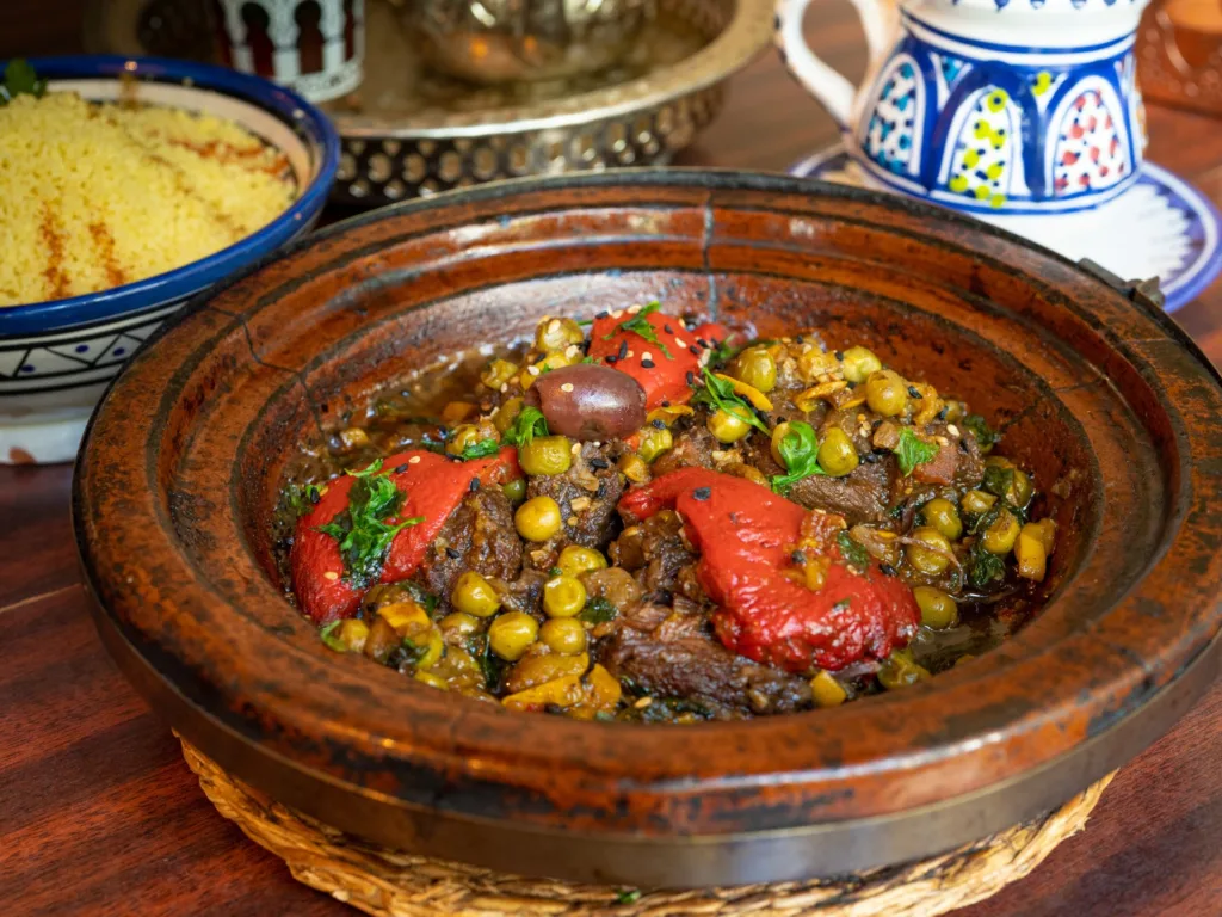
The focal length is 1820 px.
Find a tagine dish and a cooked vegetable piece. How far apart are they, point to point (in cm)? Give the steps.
Tagine dish: at (665, 522), depth ≈ 41.1 cm
Cooked vegetable piece: at (766, 583), depth ≈ 38.8 cm
Offset in the image plane ≈ 2.4 cm
Depth offset = 41.1 - 38.8 = 2.3 cm
Distance = sqrt(offset in the image plane^2 + depth offset^2) = sqrt(2.4^2 + 2.3^2) = 3.3 cm
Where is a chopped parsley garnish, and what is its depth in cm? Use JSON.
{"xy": [368, 524], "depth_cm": 41.4}
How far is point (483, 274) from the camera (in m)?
0.490
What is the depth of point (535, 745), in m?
0.331
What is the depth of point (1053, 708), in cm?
33.8
